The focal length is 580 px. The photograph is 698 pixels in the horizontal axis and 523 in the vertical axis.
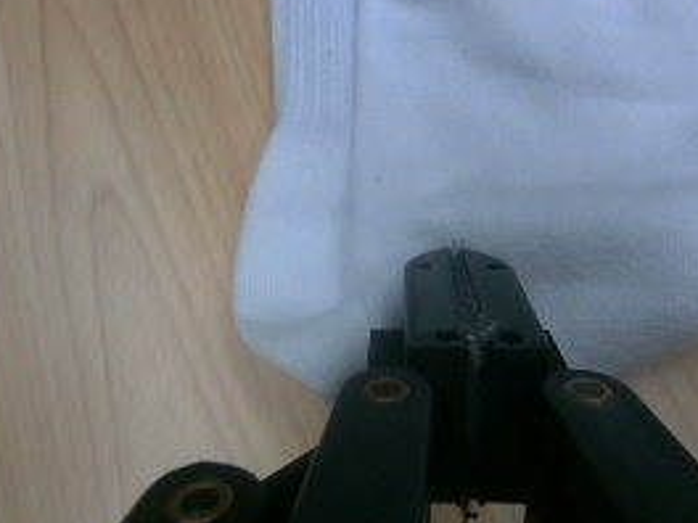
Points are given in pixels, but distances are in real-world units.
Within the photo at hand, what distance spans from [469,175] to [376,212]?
0.062ft

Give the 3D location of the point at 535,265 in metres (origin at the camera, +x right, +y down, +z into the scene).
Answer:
(0.033, 0.001, 0.098)

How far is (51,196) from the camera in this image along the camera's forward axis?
0.12m

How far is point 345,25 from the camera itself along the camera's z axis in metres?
0.12

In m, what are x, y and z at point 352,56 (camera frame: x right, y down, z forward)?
(0.001, -0.040, 0.113)

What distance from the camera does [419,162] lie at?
0.10m

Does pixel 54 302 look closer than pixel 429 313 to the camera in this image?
No

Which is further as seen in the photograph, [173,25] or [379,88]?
[173,25]

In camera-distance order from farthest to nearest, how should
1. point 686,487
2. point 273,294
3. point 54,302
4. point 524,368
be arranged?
point 54,302 > point 273,294 > point 524,368 > point 686,487

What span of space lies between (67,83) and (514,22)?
0.310 feet

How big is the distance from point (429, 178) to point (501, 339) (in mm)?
37

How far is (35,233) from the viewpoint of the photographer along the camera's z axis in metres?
0.12

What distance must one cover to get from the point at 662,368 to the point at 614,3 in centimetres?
7.3

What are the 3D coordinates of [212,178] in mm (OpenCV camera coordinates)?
(-28, -17, 123)

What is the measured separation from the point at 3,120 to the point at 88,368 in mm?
56

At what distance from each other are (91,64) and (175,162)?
0.097 ft

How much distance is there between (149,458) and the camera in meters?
0.11

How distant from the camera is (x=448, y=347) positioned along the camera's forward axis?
0.247ft

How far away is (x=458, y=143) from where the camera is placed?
4.18 inches

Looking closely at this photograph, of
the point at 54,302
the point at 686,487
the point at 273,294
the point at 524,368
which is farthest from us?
the point at 54,302

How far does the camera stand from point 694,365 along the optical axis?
3.77 inches

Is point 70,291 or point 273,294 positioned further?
point 70,291

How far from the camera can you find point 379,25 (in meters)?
0.11
